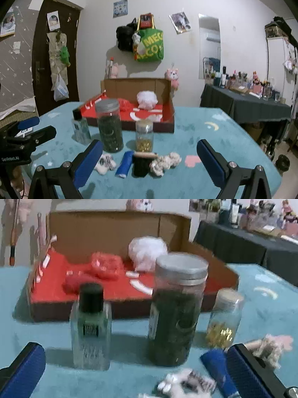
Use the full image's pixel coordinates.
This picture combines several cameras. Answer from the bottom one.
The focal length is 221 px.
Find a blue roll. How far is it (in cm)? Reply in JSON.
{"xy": [218, 372], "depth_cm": 23.2}
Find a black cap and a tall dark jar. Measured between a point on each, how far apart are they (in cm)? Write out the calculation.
Black cap: at (91, 297), depth ≈ 20.6 cm
Tall dark jar: at (177, 310), depth ≈ 22.3 cm
Gap in the image plane ≈ 8.7 cm
Depth gap = 22.3 - 20.6 = 1.7 cm
Straight-line distance = √(gap in the image plane² + depth gap²) = √(8.7² + 1.7²) = 8.9 cm
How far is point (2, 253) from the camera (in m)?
1.25
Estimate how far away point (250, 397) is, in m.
0.08
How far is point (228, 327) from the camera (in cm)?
27.2
